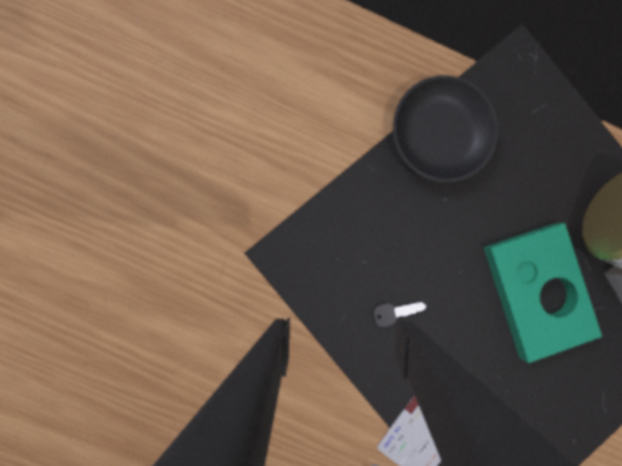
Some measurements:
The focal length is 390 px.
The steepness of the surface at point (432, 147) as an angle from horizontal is 0 deg.
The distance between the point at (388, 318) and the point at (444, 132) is 6.9 inches.
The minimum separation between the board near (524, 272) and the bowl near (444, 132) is 2.6 inches.
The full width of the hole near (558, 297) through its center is 1.4 inches.
